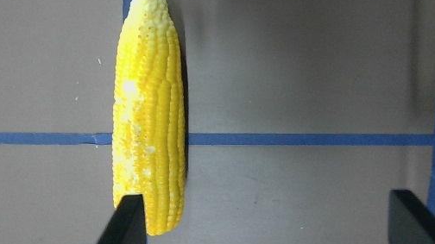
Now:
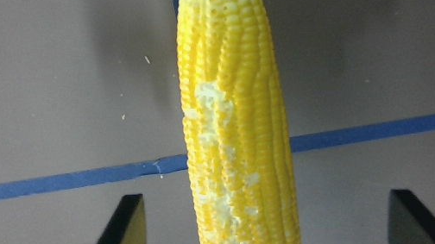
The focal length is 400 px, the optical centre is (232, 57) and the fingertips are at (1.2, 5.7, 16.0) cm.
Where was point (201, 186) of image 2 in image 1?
[117, 151]
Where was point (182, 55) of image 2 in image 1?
[118, 61]
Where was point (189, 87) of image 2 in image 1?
[118, 83]
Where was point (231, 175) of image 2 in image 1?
[135, 144]
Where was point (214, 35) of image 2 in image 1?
[138, 52]
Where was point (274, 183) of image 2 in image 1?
[165, 155]
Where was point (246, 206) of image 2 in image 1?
[143, 168]
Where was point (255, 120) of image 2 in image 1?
[157, 110]
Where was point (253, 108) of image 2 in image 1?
[156, 102]
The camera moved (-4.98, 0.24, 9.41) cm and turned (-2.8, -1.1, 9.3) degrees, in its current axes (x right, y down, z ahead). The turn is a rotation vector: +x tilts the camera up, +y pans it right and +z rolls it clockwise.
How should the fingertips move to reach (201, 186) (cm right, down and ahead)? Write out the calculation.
In image 1: (117, 151)
Lens distortion: small
Without the rotation = (117, 151) rotated by (2.8, 1.1, -9.3) degrees = (141, 147)
Shift in x = 141 - 201 = -60 px
Pixels from centre = 141 - 232 = -91 px
Depth = (focal length × move right - pixels from centre × move ahead) / shift = (400 × (-4.98) - (-91) × 9.41) / (-60) = (-1992 - (-856.31)) / (-60) = -1135.69 / (-60) = 18.9 cm
Right of the camera = (x - centre x) × depth / focal length = (201 - 232) × 18.9 / 400 = -1.5 cm
Down from the camera = (y - centre y) × depth / focal length = (186 - 57) × 18.9 / 400 = 6.1 cm
Offset = (right, down, depth) - fingertips = (-1.5, 6.1, 18.9) - (1.2, 5.7, 16.0) = (-2.7, 0.4, 2.9) cm
Between the fingers? no
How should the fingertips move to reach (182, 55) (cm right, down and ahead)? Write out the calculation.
In image 1: (118, 61)
Lens distortion: small
Without the rotation = (118, 61) rotated by (2.8, 1.1, -9.3) degrees = (127, 59)
Shift in x = 127 - 182 = -55 px
Pixels from centre = 127 - 232 = -105 px
Depth = (focal length × move right - pixels from centre × move ahead) / shift = (400 × (-4.98) - (-105) × 9.41) / (-55) = (-1992 - (-988.05)) / (-55) = -1003.95 / (-55) = 18.3 cm
Right of the camera = (x - centre x) × depth / focal length = (182 - 232) × 18.3 / 400 = -2.3 cm
Down from the camera = (y - centre y) × depth / focal length = (55 - 57) × 18.3 / 400 = -0.1 cm
Offset = (right, down, depth) - fingertips = (-2.3, -0.1, 18.3) - (1.2, 5.7, 16.0) = (-3.5, -5.8, 2.3) cm
Between the fingers? no
